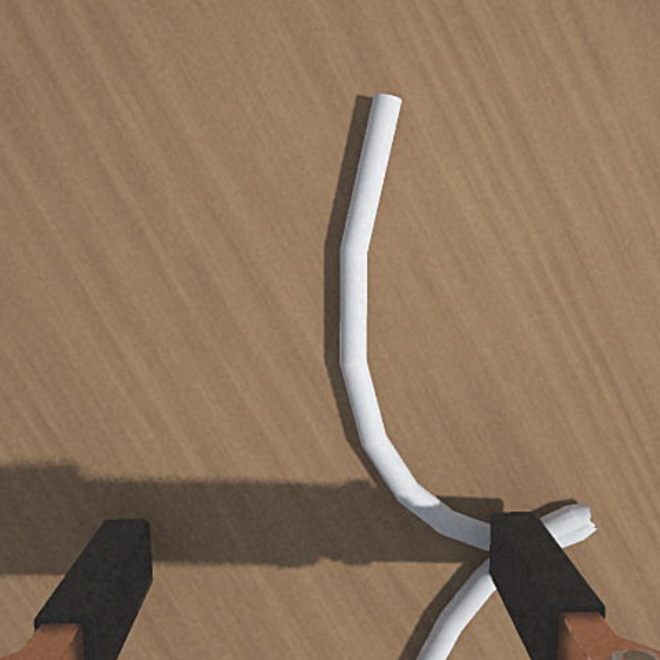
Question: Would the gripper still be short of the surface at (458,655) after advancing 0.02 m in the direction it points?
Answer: no

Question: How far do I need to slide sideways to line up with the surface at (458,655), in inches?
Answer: 1.3 in right, approximately.

